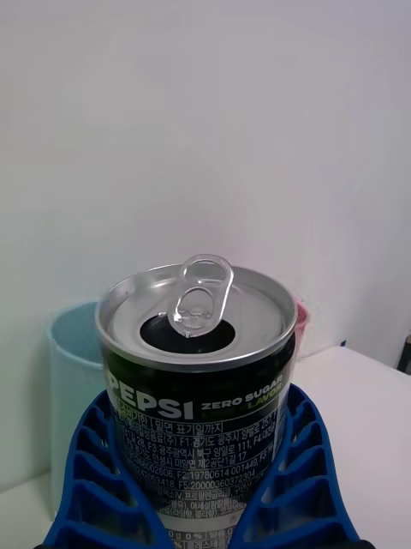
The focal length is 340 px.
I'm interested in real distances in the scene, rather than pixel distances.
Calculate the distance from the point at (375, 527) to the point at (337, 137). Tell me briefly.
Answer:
Roughly 0.606 m.
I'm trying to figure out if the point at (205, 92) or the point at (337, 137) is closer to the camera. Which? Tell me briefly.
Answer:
The point at (205, 92), I think.
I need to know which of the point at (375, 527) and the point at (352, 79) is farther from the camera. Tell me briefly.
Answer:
My answer is the point at (352, 79).
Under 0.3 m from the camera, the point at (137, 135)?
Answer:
Nope
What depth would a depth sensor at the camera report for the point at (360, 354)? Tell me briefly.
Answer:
That's 0.876 m.
